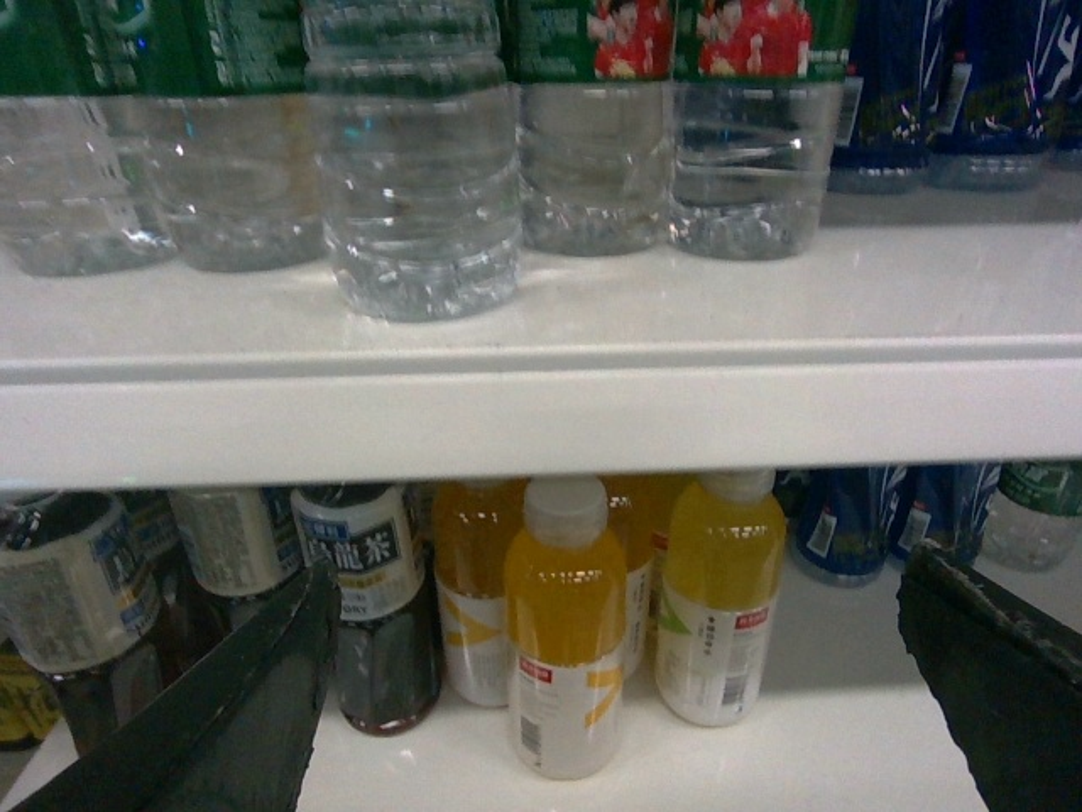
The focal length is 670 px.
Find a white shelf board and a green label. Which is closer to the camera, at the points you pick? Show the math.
White shelf board: pixel (842, 731), depth ≈ 41.3 cm
Green label: pixel (771, 41), depth ≈ 21.9 cm
Depths: 21.9 < 41.3
Answer: green label
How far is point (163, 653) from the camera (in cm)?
36.5
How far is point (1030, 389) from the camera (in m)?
0.19
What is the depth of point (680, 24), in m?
0.23
